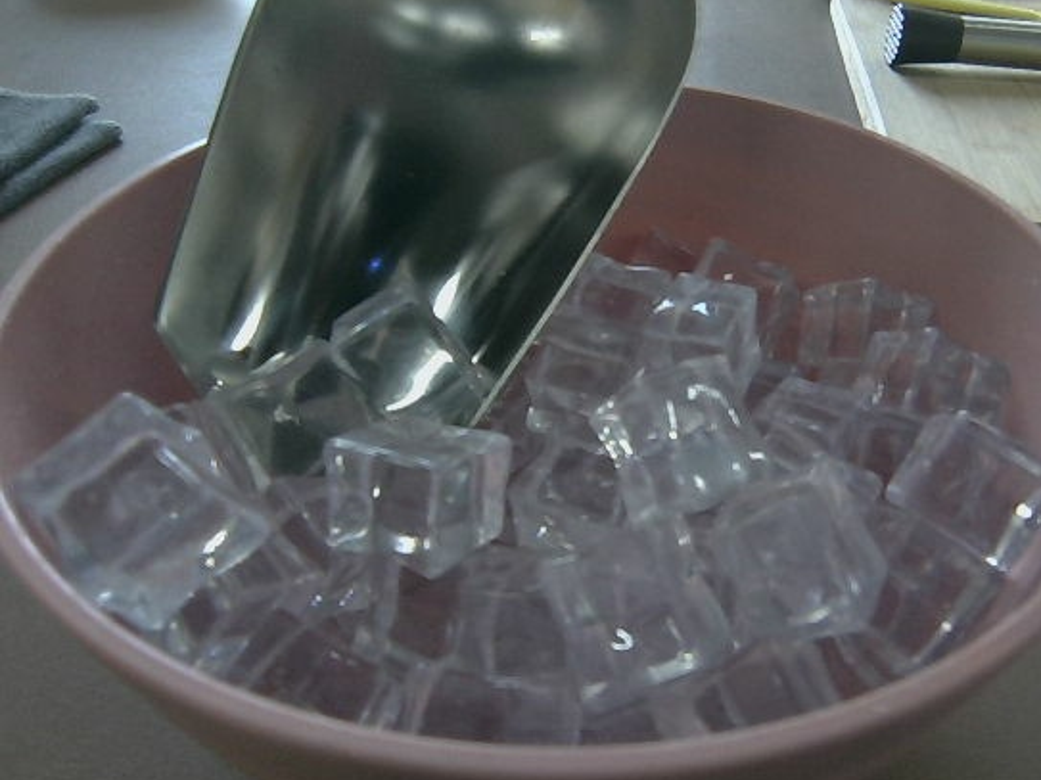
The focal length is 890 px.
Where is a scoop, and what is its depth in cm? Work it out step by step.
Position in the image: (443, 114)
Endpoints: (208, 143), (652, 143)
Apparent size = 652 - 208 = 444 px
True size ≈ 9.8 cm
Distance = focal length × true size / apparent size = 890 × 9.8 / 444 = 19.6 cm
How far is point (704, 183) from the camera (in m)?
0.251
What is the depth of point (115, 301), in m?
0.180
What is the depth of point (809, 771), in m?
0.117
